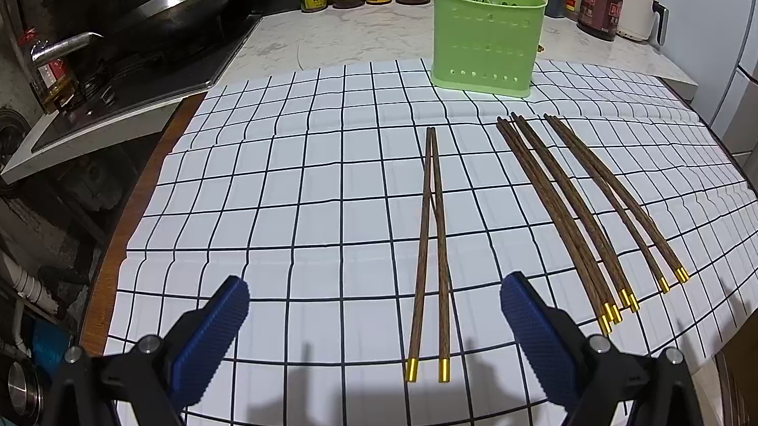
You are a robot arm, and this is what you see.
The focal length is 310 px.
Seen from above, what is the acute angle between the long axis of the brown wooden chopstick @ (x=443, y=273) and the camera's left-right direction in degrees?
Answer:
86
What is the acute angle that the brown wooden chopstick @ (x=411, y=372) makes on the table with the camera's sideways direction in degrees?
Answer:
82
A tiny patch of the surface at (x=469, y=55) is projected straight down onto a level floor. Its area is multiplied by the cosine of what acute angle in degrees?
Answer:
89
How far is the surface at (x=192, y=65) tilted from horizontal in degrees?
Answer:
3
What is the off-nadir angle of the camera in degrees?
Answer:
38
